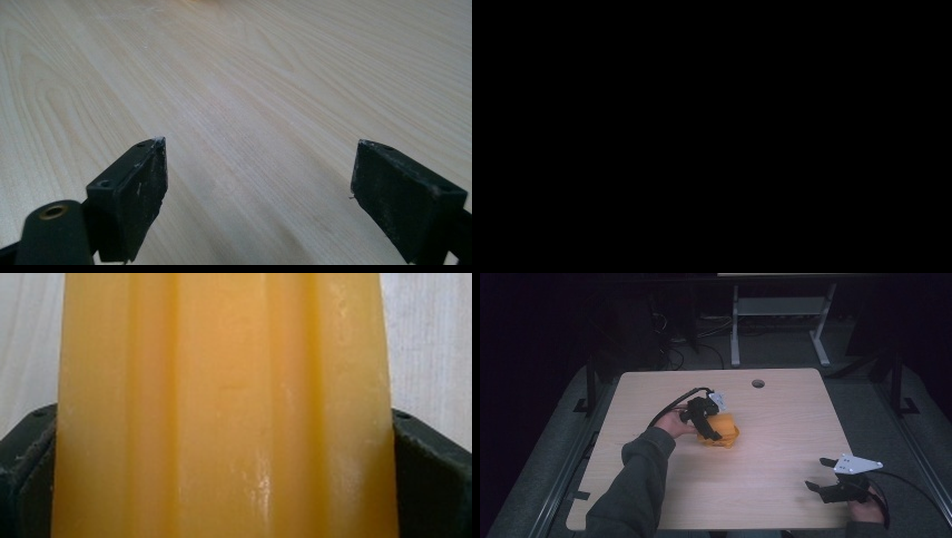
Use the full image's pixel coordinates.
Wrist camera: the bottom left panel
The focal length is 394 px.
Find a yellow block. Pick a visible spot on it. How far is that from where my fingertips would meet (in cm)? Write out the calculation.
Where the fingertips would meet: pixel (214, 427), depth: about 11.4 cm
Yellow block: pixel (223, 456), depth: about 7.5 cm
Forward = object depth - fingertip depth = 7.5 - 11.4 = -3.9 cm
Right of the fingertips: about -0.1 cm
Down from the fingertips: about 0.3 cm
Total distance = sqrt(forward^2 + right^2 + down^2) = sqrt((-3.9)^2 + (-0.1)^2 + 0.3^2) = 3.9 cm
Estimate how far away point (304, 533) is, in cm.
7.4
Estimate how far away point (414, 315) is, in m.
0.192
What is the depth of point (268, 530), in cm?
7.4
